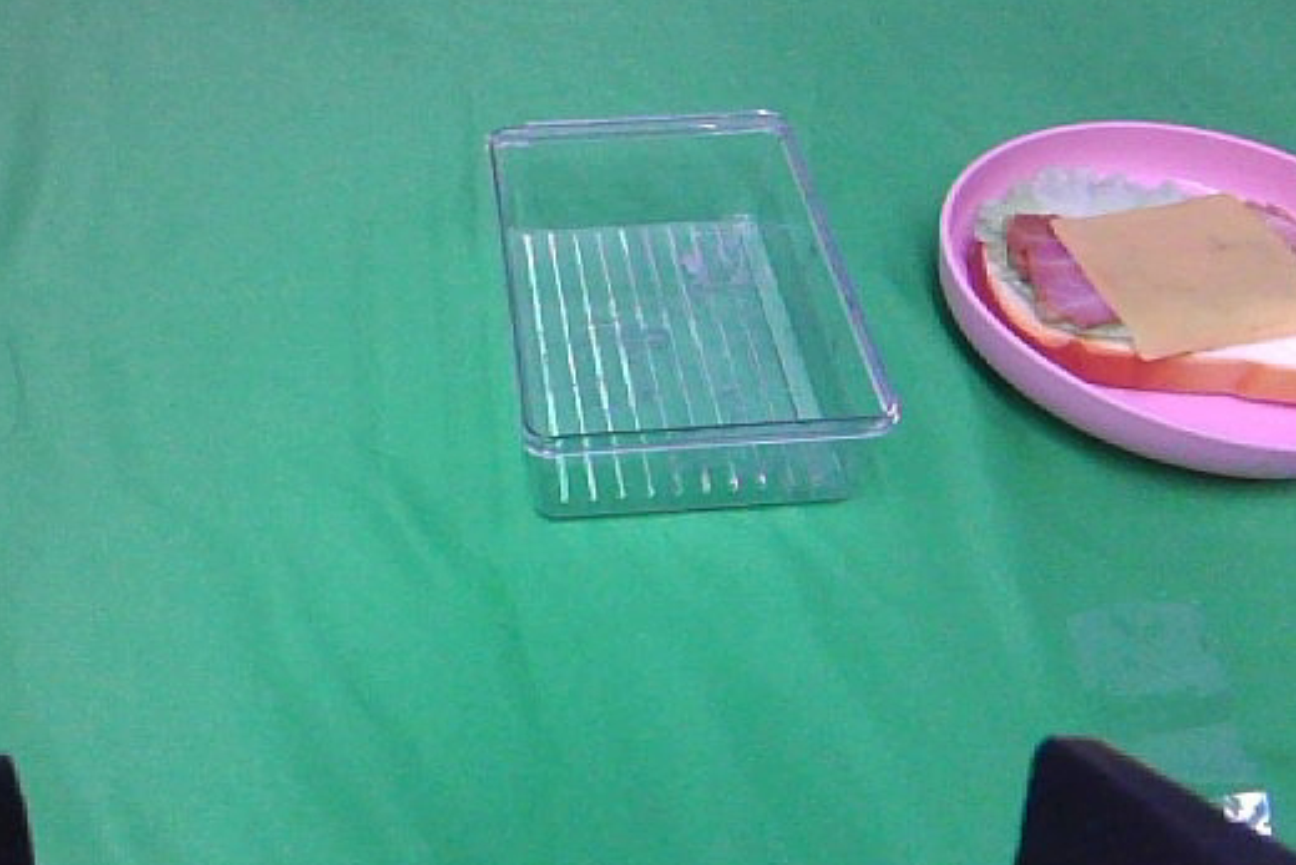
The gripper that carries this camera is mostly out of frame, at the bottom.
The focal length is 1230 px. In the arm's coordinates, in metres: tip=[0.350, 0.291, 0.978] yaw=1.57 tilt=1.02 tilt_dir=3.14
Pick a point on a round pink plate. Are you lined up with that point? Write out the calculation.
Round pink plate: pixel (1229, 437)
Going straight down, the gripper lands: below the image
Offset right in the image ≈ 0.262 m
Offset up in the image ≈ 0.248 m
Image right, in the arm's axes = (cos(yaw), sin(yaw)) = (cos(1.57), sin(1.57)) = (0.001, 1.000)
Image up, in the arm's axes = (-sin(yaw), cos(yaw)) = (-1.000, 0.001)
Move = offset right * image right + offset up * image up = 0.262 * (0.001, 1.000) + 0.248 * (-1.000, 0.001) = (-0.248, 0.262) m
New position = tip + move = (0.350, 0.291) + (-0.248, 0.262) = (0.102, 0.553) m
Distance to move = sqrt((-0.248)^2 + 0.262^2) = 0.361 m
Lined up (within 0.02 m)? 0.361 >= 0.02, so no
